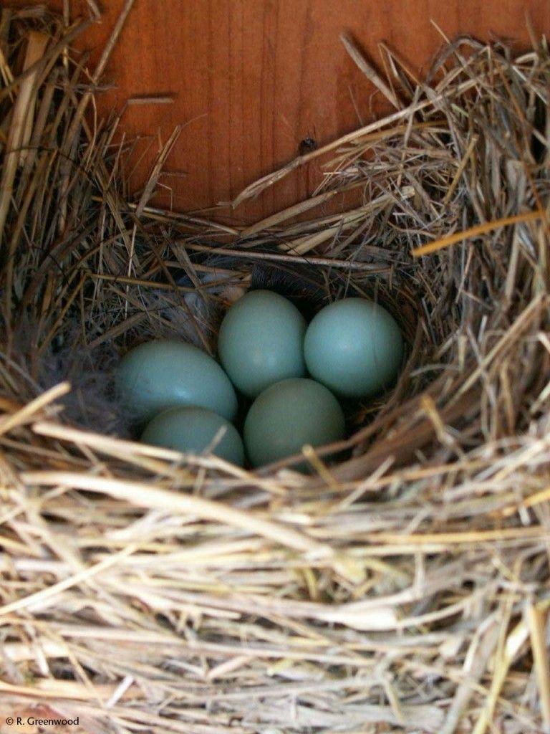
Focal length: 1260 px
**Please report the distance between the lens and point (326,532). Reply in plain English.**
It's about 0.165 m away.

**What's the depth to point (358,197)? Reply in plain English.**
0.230 m from the camera.

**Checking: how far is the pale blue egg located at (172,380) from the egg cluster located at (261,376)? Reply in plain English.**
Around 0.017 m, point to point.

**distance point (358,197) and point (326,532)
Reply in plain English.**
About 0.084 m.

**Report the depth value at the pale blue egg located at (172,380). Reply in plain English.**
About 0.211 m.

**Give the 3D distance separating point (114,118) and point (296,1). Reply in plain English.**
approx 0.039 m

